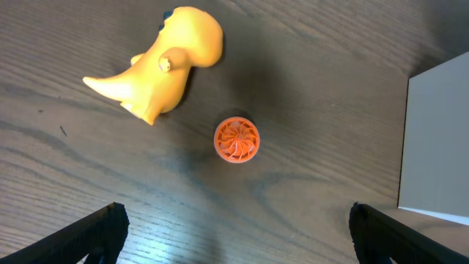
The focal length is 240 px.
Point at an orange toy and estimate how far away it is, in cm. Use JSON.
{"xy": [147, 87], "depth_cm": 22.4}
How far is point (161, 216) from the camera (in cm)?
26.1
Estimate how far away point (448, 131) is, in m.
0.26
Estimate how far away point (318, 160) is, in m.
0.30
